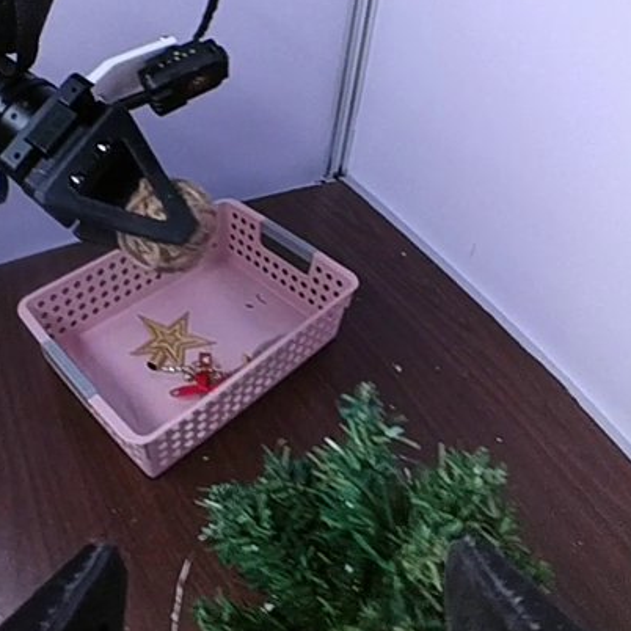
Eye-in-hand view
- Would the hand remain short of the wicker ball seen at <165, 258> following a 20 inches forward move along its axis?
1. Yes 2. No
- 2
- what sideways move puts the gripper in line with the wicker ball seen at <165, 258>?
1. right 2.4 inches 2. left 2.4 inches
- 2
